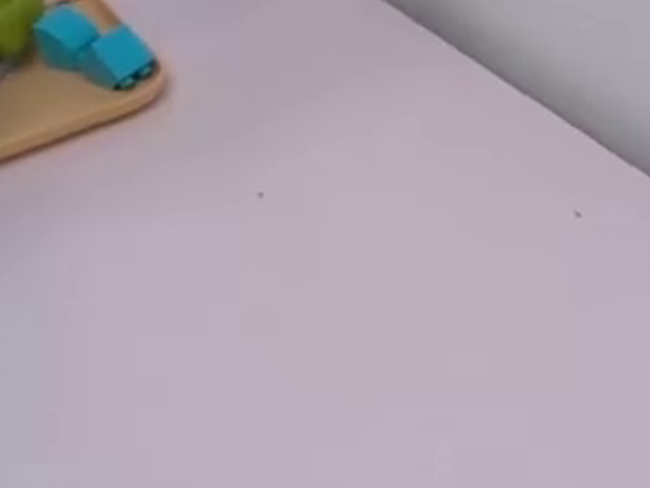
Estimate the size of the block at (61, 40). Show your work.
Physical span: about 3.9 cm
Endpoints: (45, 57), (86, 16)
Apparent span = sqrt((86 - 45)^2 + (57 - 16)^2) = 58 px
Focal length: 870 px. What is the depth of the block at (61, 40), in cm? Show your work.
Depth = focal length * physical span / apparent span = 870 * 3.9 / 58 = 58.5 cm
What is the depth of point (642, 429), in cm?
36.1
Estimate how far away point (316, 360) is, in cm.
39.6
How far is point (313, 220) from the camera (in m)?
0.468
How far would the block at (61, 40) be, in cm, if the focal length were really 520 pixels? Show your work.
Depth = focal length * physical span / apparent span = 520 * 3.9 / 58 = 35.0 cm
